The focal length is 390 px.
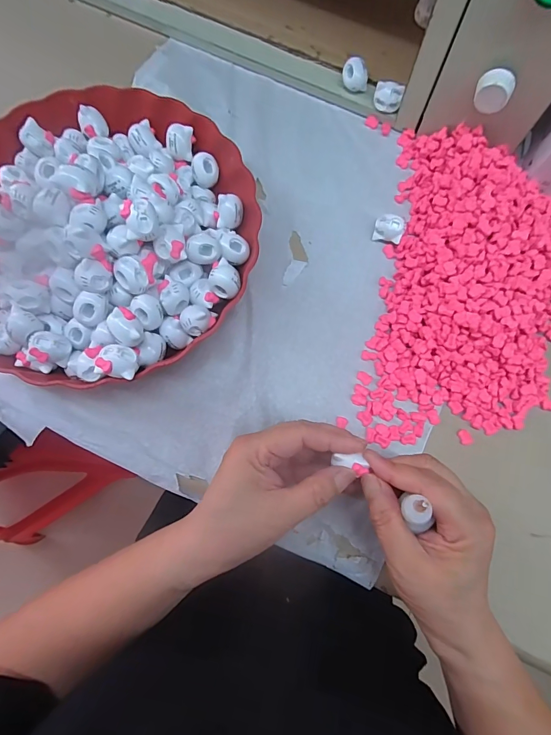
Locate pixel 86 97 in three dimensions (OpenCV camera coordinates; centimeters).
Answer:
(-15.5, -22.0, 32.8)

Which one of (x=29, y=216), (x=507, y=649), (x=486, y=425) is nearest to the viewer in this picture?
(x=507, y=649)

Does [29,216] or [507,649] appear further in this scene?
[29,216]

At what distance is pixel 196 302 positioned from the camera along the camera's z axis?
288 millimetres

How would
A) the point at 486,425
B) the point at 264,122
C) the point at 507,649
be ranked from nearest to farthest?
1. the point at 507,649
2. the point at 486,425
3. the point at 264,122

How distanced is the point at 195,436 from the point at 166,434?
23 mm

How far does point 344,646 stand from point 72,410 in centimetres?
32.2

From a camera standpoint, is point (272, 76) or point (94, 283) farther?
point (272, 76)

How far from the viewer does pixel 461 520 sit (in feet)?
0.702

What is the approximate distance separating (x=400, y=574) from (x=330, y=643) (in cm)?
19.1

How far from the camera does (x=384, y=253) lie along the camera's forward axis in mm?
343

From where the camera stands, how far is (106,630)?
233 mm

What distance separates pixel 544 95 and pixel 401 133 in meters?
0.114

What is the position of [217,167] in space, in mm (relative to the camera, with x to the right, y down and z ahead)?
(-49, -169, 335)

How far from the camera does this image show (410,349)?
12.23 inches

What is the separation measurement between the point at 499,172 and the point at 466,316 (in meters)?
0.126

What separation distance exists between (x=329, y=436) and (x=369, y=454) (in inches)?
1.10

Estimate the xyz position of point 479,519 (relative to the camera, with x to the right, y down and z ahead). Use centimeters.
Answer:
(11.5, 8.6, 21.5)

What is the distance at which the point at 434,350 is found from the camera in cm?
30.6

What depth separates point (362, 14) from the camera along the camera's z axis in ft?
1.298

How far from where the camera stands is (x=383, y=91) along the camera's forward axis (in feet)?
1.162

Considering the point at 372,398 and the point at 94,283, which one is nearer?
the point at 94,283

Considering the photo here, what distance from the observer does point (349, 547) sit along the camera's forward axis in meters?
0.279
